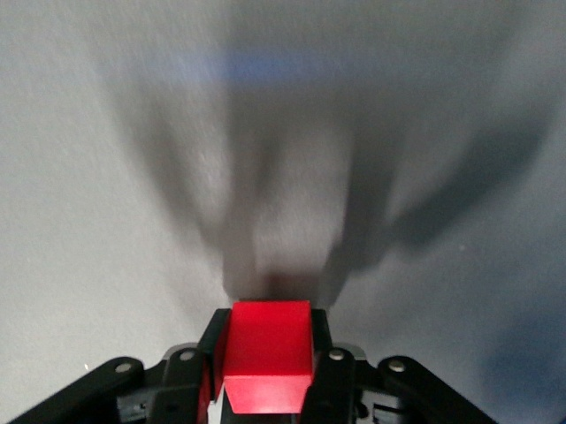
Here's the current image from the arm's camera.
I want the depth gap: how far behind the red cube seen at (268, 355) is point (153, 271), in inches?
0.9 inches

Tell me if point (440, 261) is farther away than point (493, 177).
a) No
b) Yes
b

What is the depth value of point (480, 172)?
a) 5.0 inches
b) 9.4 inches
a

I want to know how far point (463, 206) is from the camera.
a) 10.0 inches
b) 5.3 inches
b

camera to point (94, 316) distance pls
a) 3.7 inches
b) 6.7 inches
b

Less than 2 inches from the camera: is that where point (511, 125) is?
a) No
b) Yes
a

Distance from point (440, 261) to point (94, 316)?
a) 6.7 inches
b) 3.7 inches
a

